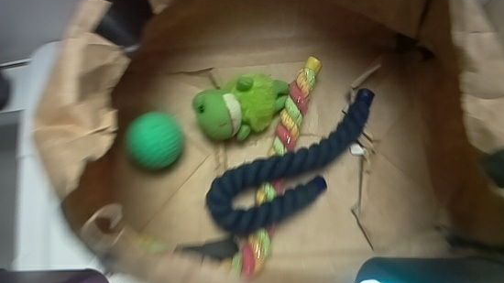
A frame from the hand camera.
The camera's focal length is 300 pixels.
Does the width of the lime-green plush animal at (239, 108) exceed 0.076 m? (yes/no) no
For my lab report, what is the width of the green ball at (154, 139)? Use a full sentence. In reality, the green ball at (154, 139) is 0.040 m wide.
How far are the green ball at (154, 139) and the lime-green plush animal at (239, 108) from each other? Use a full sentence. As the crow flies, the green ball at (154, 139) to the lime-green plush animal at (239, 108) is 0.063 m.
